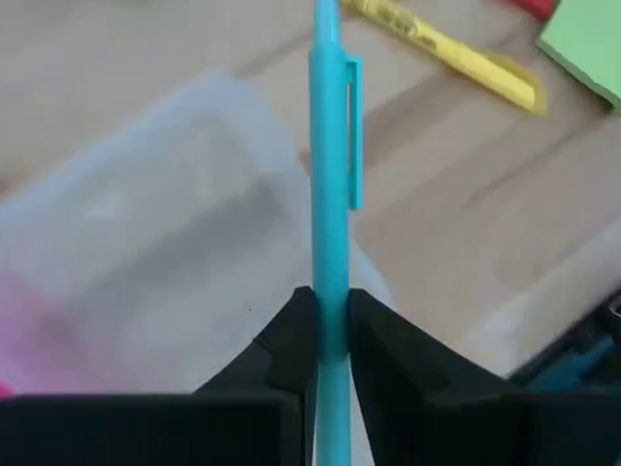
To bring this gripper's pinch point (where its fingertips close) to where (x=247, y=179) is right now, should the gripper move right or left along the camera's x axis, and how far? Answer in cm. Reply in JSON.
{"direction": "left", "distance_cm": 3.5}

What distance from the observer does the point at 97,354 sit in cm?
18.1

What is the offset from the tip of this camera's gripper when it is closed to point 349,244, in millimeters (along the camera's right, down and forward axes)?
(14, -14, 106)

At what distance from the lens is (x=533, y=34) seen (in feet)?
0.766

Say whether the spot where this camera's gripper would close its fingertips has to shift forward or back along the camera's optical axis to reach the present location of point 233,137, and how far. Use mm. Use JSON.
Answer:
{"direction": "forward", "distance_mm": 80}

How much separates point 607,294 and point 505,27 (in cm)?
18.3

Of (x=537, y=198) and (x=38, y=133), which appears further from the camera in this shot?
(x=537, y=198)

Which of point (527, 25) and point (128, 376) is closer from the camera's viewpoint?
point (128, 376)

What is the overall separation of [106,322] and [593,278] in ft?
0.943

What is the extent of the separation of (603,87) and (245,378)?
0.872 ft

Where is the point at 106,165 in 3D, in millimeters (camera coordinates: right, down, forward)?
(-87, -29, 175)

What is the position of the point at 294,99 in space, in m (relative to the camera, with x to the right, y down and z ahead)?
(-0.008, -0.063, 0.197)

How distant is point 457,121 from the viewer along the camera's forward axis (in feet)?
0.742

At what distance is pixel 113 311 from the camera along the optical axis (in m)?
0.182

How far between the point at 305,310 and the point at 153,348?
127 mm

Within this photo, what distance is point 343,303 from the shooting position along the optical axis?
10.1cm

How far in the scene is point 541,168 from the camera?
0.248 meters

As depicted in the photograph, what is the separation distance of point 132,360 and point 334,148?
0.146 metres

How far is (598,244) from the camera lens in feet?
0.888

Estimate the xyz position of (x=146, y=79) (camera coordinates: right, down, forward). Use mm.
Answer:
(-70, -65, 176)

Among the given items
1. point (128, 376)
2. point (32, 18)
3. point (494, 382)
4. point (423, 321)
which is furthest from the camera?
point (423, 321)

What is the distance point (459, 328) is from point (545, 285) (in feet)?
0.211

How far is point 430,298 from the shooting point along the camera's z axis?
23.7cm

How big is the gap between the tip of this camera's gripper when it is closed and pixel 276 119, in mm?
115

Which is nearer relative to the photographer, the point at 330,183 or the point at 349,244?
the point at 330,183

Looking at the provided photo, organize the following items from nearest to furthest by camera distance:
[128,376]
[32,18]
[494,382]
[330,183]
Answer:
1. [494,382]
2. [330,183]
3. [32,18]
4. [128,376]

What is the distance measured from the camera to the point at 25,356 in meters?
0.172
